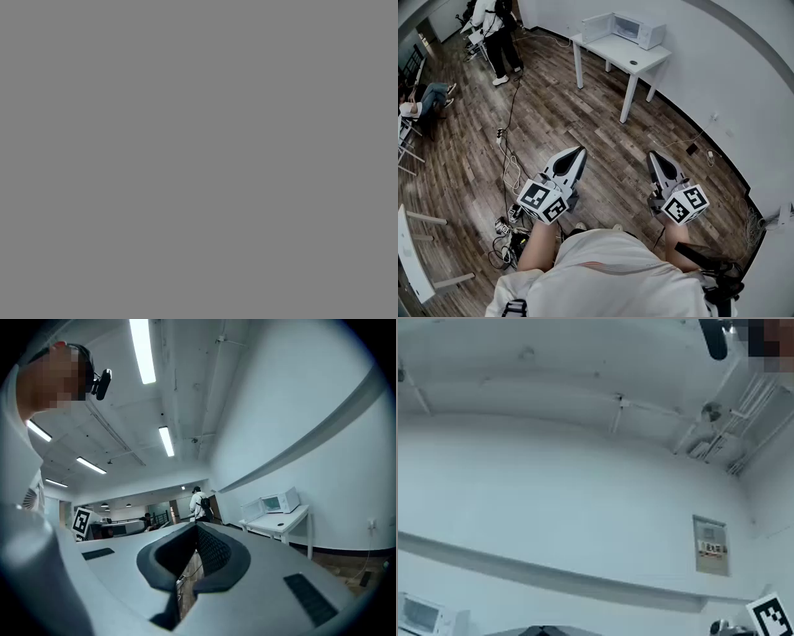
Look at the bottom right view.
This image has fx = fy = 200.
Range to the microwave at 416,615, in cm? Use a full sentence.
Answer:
The microwave at 416,615 sits 82.4 centimeters from the camera.
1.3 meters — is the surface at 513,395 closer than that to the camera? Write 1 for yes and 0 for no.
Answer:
0
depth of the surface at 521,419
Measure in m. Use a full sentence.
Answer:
The surface at 521,419 has a depth from the camera of 2.281 meters.
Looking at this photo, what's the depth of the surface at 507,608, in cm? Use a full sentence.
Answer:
The camera is separated from the surface at 507,608 by 119.1 centimeters.
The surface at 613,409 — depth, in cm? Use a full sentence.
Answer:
From the lens, the surface at 613,409 is about 222.7 centimeters away.
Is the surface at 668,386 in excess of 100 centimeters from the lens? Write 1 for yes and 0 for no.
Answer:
1
